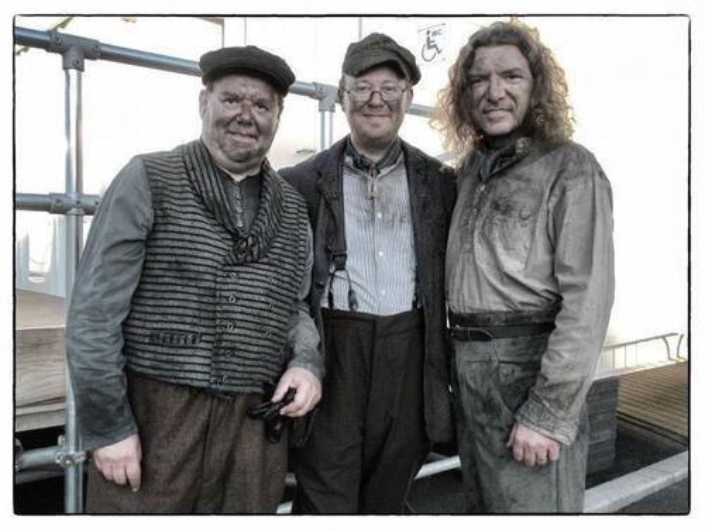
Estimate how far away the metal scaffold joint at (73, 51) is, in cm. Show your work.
Opposite edges: (47, 44), (99, 56)
Physical size ≈ 14.2 cm
Size in the image = sqrt((99 - 47)^2 + (56 - 44)^2) = 53 px
Focal length ≈ 590 px
Distance from the camera = focal length * physical size / size in the image = 590 * 14.2 / 53 = 158.1 cm
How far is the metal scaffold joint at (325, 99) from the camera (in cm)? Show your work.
Opposite edges: (325, 84), (325, 111)
Physical size ≈ 9.8 cm
Size in the image = 111 - 84 = 27 px
Distance from the camera = focal length * physical size / size in the image = 590 * 9.8 / 27 = 214.1 cm
